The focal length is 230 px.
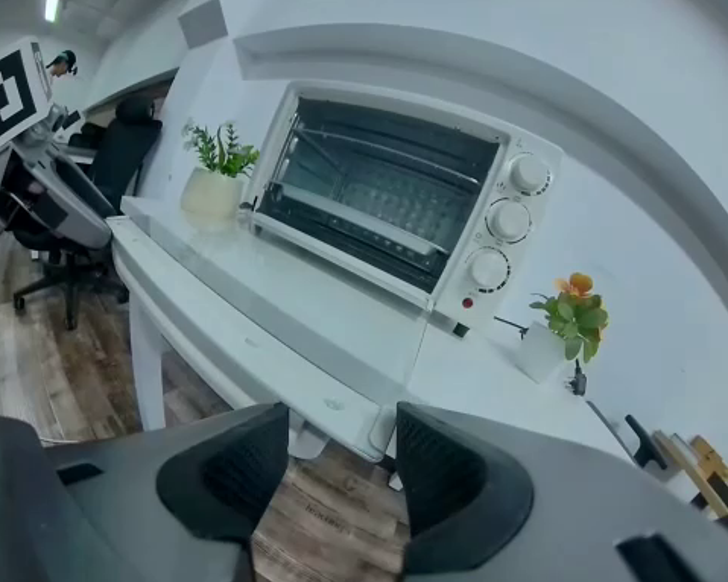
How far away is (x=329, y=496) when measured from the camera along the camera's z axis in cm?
62.3

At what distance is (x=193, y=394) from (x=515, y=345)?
1053mm

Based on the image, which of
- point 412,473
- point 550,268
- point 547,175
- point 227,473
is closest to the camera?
point 227,473

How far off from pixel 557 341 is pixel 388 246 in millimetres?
251

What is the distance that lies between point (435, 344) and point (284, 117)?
403mm

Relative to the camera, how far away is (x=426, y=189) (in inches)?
18.88

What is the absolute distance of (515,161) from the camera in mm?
225

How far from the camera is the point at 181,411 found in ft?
2.065

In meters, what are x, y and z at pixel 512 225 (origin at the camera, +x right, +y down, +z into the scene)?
(0.163, -0.071, 0.226)

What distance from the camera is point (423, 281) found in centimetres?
30.5

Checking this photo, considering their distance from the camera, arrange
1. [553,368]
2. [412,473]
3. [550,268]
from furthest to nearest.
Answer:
1. [550,268]
2. [553,368]
3. [412,473]

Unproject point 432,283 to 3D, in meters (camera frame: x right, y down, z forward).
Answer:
(0.090, -0.010, 0.296)

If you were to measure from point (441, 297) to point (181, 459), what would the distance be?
0.276m

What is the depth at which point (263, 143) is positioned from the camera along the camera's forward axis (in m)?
0.321

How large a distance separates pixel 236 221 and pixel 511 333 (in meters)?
0.630

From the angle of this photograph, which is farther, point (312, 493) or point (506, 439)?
point (312, 493)

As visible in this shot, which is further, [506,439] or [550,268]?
[550,268]

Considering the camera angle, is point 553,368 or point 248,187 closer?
point 553,368

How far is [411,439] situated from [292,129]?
43.6 centimetres

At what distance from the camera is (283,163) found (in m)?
0.353

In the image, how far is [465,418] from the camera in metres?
0.075

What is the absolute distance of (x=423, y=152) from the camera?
326mm

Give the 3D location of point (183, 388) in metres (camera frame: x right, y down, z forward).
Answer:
(-0.710, 0.386, 0.710)
